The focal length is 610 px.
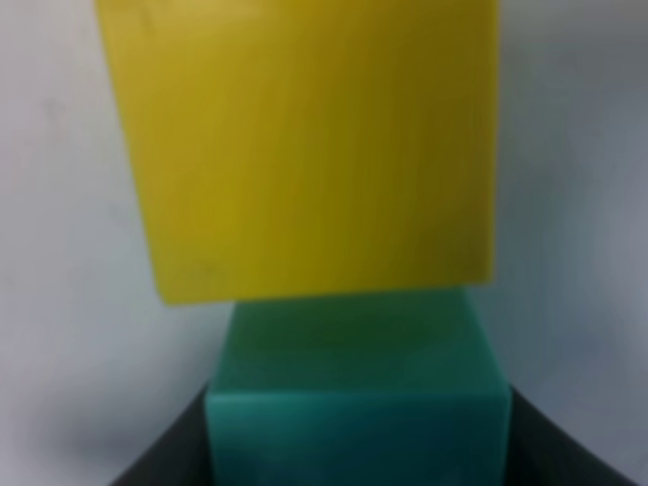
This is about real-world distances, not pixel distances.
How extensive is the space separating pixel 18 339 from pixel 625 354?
135mm

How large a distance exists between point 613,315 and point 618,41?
59 millimetres

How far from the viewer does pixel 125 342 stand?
135 mm

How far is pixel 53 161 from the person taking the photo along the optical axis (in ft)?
0.388

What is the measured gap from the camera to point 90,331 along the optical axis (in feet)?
0.437

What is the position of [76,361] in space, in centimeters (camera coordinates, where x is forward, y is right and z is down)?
(13.6, -5.4, 2.6)

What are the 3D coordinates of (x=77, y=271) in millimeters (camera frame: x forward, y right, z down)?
(127, -51, 5)

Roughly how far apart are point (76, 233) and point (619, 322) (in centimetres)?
11.8

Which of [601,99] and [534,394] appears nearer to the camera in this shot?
[601,99]

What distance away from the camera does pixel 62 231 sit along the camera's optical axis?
12.4 cm

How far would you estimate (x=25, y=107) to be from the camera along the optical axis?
0.114m

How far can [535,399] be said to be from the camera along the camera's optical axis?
0.483ft

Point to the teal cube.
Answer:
(354, 395)

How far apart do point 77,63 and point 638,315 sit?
4.97 inches

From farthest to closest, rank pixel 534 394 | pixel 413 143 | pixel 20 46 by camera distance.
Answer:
pixel 534 394
pixel 20 46
pixel 413 143

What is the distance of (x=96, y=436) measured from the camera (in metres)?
0.100

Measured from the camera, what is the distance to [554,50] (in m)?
0.112
